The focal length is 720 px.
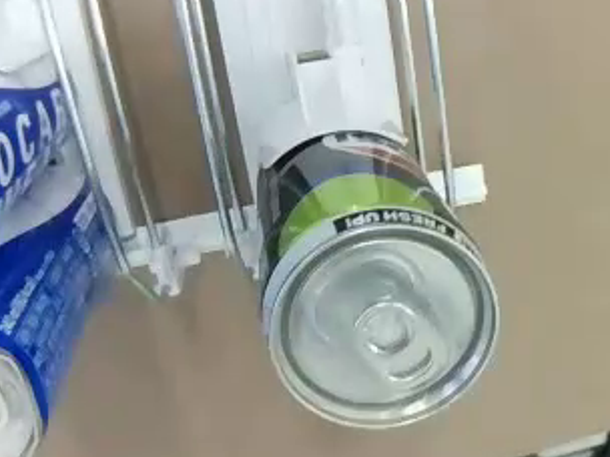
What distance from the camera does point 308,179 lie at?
195 mm

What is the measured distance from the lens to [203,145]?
11.58 inches

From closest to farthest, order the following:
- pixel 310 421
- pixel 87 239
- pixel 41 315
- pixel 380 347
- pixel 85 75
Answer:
pixel 380 347 < pixel 41 315 < pixel 87 239 < pixel 85 75 < pixel 310 421

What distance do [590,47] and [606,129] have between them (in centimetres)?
3.9

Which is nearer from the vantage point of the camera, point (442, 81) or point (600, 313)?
point (442, 81)

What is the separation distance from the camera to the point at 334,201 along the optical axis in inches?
6.83

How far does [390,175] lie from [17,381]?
0.362ft

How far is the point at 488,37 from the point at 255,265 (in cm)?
13.8

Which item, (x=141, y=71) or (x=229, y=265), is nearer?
(x=141, y=71)

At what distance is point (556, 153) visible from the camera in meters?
0.31

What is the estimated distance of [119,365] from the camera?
33.0cm

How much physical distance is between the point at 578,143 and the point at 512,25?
2.45 inches

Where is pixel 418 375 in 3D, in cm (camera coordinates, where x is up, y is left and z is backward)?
(-3.5, -2.7, -16.9)

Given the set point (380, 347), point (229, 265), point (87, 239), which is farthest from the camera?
point (229, 265)

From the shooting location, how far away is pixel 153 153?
0.965 ft

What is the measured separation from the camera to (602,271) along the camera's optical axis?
32.9cm

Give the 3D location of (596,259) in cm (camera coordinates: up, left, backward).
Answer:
(-1.3, -13.9, -32.6)

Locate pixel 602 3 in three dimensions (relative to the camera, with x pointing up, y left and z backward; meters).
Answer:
(0.100, -0.124, -0.283)

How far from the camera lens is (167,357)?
33.0 cm

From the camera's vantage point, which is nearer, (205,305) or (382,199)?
(382,199)

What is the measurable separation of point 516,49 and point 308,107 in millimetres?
97

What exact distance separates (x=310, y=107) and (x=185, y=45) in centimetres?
6.1

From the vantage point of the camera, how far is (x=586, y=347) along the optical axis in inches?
13.55
